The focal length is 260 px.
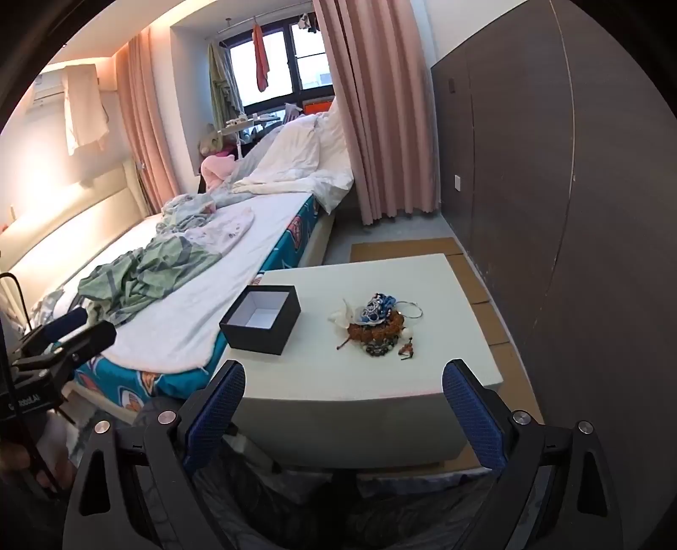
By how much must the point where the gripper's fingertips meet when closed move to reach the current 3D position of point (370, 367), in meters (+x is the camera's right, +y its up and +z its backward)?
(0.040, -0.074, -0.239)

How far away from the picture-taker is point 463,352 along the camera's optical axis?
35.2 cm

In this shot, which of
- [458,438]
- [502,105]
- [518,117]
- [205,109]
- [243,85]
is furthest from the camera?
[243,85]

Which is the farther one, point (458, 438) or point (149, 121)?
point (149, 121)

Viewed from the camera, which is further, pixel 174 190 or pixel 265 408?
pixel 174 190

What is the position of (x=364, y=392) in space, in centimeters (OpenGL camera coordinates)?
(3.1, -13.6, -33.0)

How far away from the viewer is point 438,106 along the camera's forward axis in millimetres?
1385

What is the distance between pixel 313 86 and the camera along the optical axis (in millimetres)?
2196

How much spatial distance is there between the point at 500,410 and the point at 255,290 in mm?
483

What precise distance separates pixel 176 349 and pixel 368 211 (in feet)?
5.08

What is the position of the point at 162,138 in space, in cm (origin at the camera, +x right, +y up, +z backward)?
(-164.0, 139.8, -164.3)

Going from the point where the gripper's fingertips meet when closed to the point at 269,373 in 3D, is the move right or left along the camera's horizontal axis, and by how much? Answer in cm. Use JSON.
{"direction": "left", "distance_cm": 11.3}

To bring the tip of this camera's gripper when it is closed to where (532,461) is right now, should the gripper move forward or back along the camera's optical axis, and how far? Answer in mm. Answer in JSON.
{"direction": "back", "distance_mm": 84}

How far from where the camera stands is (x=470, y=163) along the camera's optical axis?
112.7 centimetres

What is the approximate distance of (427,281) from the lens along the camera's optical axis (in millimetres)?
510

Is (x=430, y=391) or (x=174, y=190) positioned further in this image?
(x=174, y=190)

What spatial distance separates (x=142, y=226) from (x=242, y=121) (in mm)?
1270

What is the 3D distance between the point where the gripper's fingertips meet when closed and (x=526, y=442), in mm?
94

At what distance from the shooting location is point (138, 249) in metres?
0.72

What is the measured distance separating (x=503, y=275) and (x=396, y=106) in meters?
1.32

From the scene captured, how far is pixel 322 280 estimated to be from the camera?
57.8 centimetres

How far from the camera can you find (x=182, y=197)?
1.33m

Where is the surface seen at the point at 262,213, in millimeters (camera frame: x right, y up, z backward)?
(-366, 359, -1120)

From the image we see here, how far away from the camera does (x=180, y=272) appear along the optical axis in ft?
2.30

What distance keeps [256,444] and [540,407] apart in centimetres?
84.4

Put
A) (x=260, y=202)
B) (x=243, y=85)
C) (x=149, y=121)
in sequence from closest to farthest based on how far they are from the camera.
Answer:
1. (x=260, y=202)
2. (x=149, y=121)
3. (x=243, y=85)

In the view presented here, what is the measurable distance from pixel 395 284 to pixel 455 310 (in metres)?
0.14
